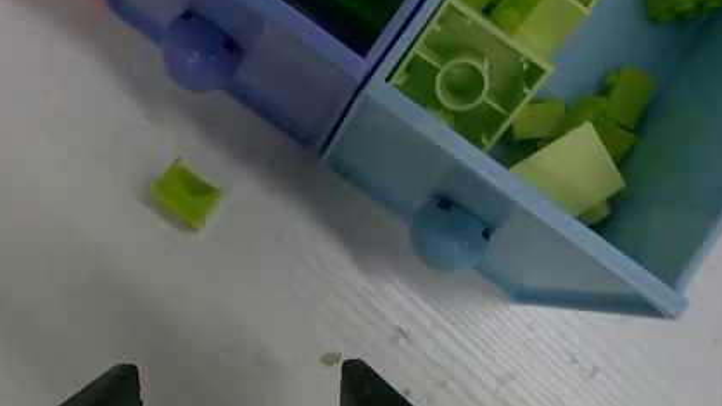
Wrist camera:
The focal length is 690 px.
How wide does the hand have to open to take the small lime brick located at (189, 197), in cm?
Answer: 1.6 cm
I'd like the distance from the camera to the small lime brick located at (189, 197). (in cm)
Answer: 18.3 cm
